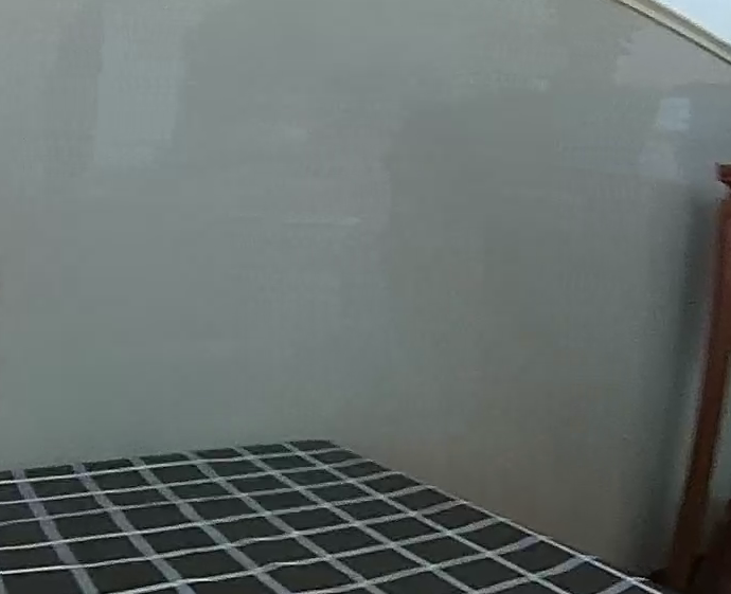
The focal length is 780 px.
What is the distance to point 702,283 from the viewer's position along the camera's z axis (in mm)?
1083

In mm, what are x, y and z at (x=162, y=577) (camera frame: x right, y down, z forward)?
(-106, 146, 388)

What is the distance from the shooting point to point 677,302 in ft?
3.43

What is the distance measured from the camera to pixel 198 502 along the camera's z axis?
506mm

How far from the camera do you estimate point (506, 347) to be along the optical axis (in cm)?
84.9

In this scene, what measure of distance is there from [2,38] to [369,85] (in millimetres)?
330

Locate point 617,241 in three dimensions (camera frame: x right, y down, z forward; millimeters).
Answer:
(312, -76, 953)

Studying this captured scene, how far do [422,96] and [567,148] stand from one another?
0.715 feet

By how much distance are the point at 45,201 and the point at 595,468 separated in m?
0.73

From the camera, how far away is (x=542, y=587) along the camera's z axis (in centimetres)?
41.1

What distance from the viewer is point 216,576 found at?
0.40m

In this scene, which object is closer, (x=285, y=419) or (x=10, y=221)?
(x=10, y=221)

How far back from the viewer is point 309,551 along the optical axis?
0.44 metres

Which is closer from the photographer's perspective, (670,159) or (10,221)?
(10,221)

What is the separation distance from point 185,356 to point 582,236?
1.647ft

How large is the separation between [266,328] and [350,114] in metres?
0.21

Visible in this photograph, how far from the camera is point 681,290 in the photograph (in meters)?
1.05

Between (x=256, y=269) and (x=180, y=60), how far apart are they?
0.19m

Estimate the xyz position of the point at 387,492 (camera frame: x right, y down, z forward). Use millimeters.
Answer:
(17, 140, 561)

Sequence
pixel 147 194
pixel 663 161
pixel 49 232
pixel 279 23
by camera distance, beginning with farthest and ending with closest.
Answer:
pixel 663 161, pixel 279 23, pixel 147 194, pixel 49 232

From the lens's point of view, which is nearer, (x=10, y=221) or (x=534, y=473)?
(x=10, y=221)

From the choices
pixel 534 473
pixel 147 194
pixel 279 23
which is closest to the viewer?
pixel 147 194

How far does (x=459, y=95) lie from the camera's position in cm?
78.7
